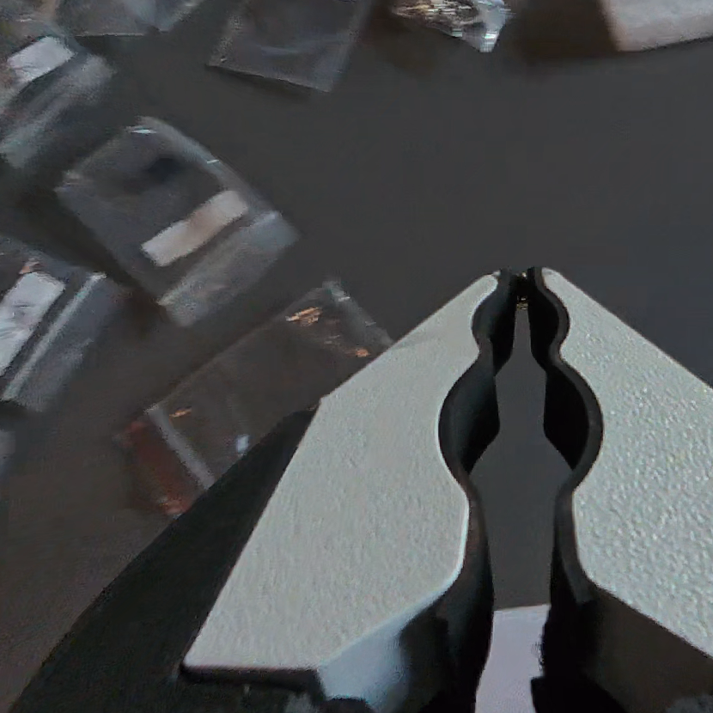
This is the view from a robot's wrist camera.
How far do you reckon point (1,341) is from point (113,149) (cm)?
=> 6cm
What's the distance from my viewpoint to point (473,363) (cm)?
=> Point (473,363) sits about 10cm away.
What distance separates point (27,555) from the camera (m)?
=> It's about 0.21m away.
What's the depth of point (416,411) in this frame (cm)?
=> I'd say 10cm.
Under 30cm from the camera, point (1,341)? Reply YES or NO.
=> YES
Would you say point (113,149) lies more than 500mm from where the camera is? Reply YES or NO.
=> NO
